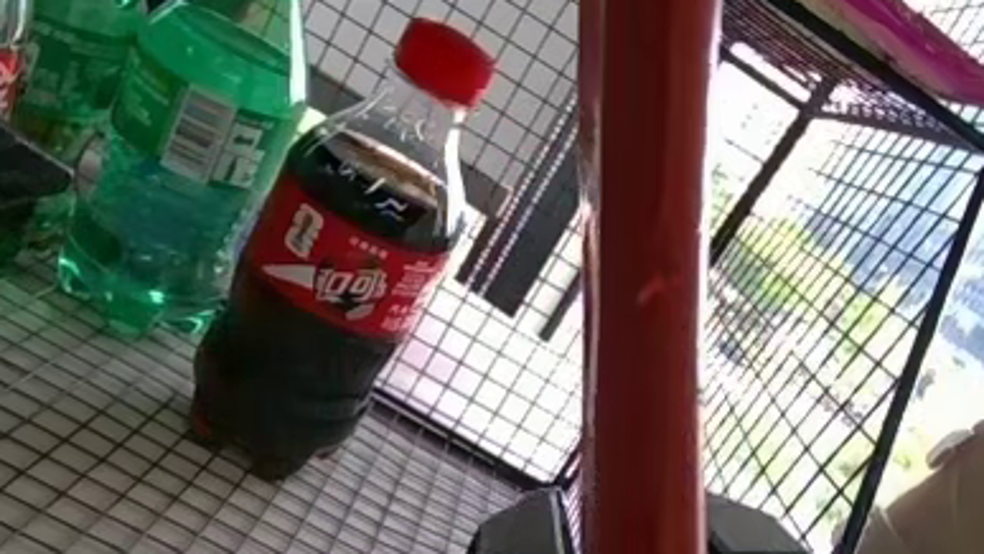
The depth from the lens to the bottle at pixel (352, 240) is 302 mm.
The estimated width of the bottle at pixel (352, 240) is 57 mm.
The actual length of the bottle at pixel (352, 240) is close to 148 mm.
